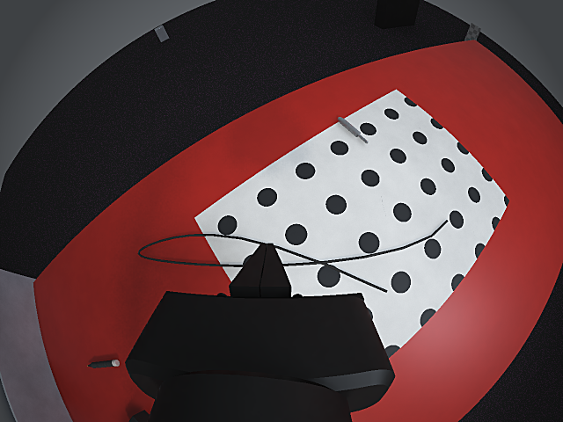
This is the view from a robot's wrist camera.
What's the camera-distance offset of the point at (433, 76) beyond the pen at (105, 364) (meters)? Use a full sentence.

From the viewpoint, the point at (433, 76) is farther than the pen at (105, 364) by approximately 0.137 meters.

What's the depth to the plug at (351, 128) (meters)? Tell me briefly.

The scene depth at the plug at (351, 128) is 0.290 meters.

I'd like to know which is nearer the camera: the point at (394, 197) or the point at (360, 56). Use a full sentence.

Looking at the point at (394, 197) and the point at (360, 56), the camera sits closer to the point at (394, 197).

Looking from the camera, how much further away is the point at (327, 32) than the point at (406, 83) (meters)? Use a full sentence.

The additional distance from the camera to the point at (327, 32), beyond the point at (406, 83), is 1.296 meters.

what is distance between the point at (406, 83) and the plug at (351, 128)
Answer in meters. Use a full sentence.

The real-world distance between the point at (406, 83) and the plug at (351, 128) is approximately 0.194 meters.

